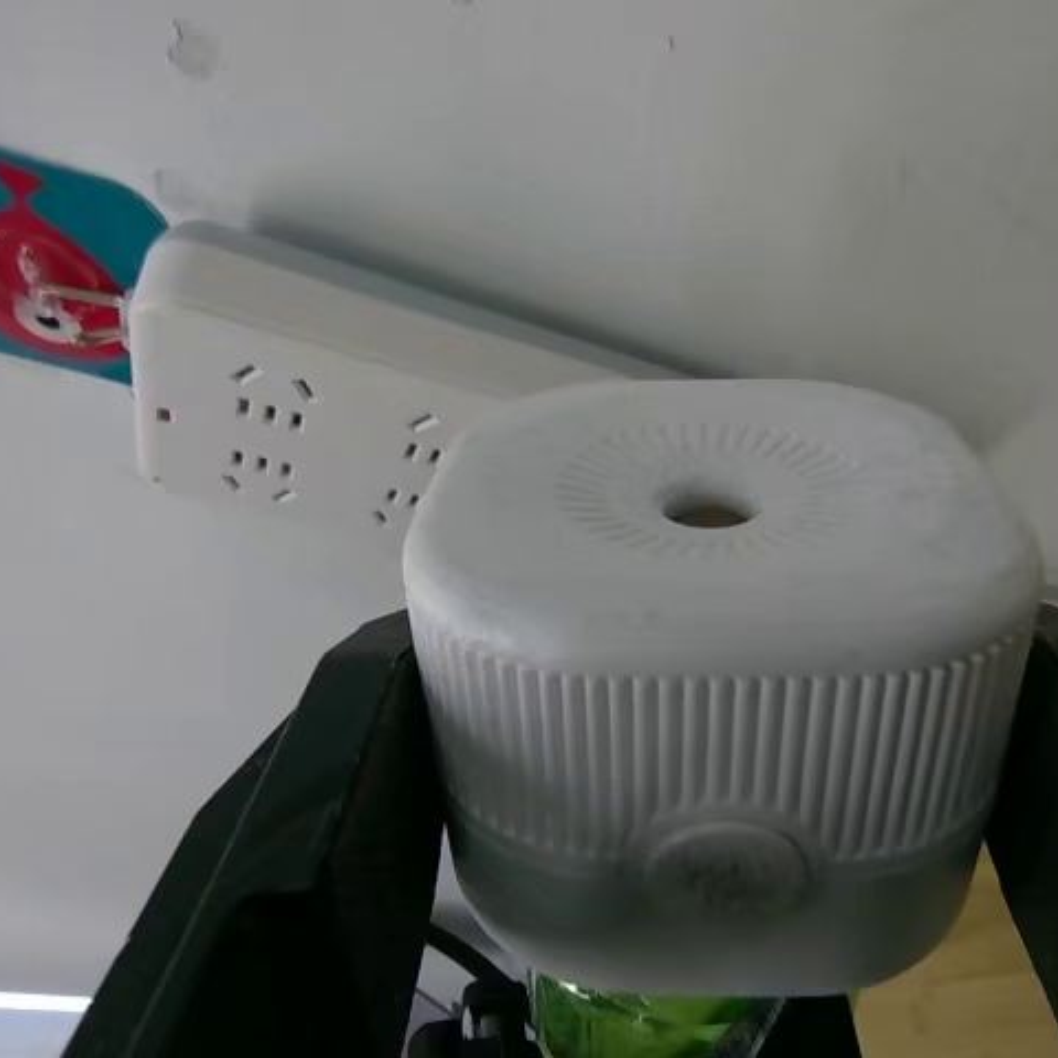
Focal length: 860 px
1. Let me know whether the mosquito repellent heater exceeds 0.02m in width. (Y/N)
Y.
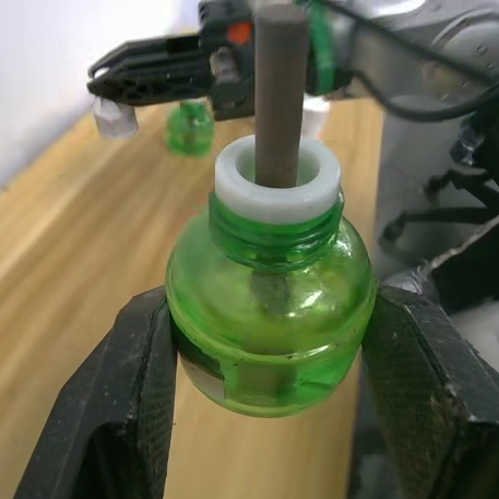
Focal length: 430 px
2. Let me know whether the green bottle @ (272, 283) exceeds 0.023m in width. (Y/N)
Y.
